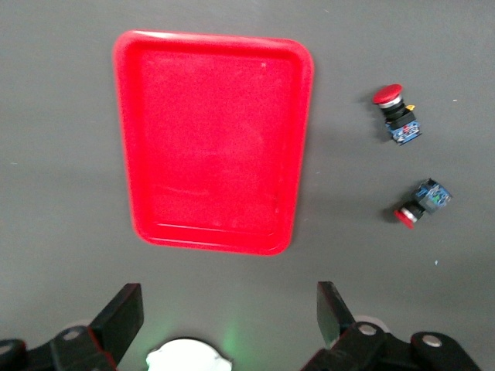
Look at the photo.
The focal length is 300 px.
The red-capped button located at 390,92: lateral and vertical shift needed to align the TCP? I need it in inches. Use a full sentence.
For a straight-on approach to the red-capped button located at 390,92, shift the end effector 7.8 inches to the right and 6.7 inches up.
How distant is the red tray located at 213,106 from the gripper fingertips? I need it in inches. Use a full sentence.
The red tray is located 13.3 inches from the end effector's fingertips.
How far is it, along the gripper's heading, from the fingertips to the red-capped button located at 390,92? I need it in inches. Use a full sentence.
The approach-axis offset between the TCP and the red-capped button located at 390,92 is 9.8 inches.
